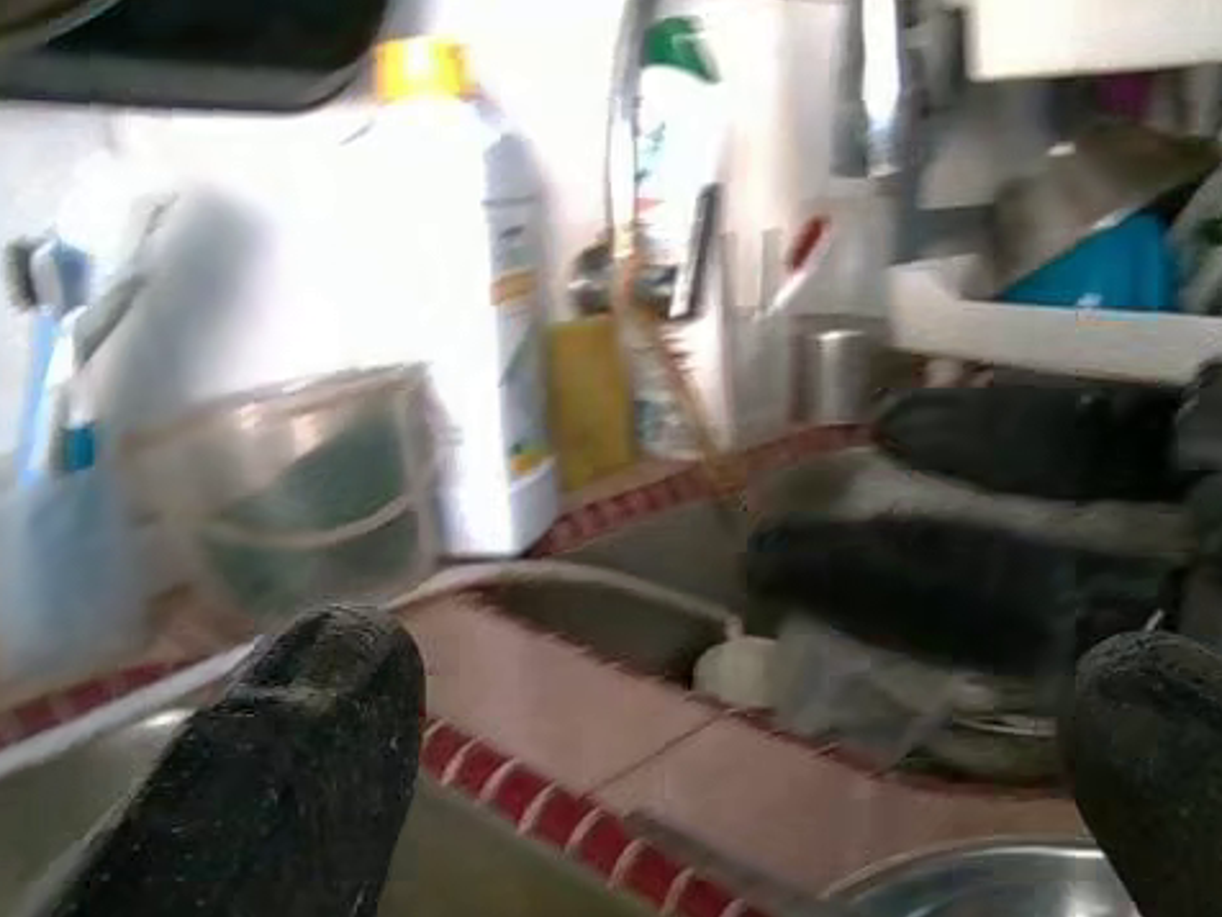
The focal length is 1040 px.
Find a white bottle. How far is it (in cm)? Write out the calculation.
Pixel: (455, 291)
Opposite edges: (433, 40), (474, 554)
Size in the image = sqrt((474 - 433)^2 + (554 - 40)^2) = 516 px
Actual size: about 22.7 cm
Distance = focal length * actual size / size in the image = 1040 * 22.7 / 516 = 45.8 cm
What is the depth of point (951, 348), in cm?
71.7
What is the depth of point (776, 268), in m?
0.696
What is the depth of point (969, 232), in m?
0.792
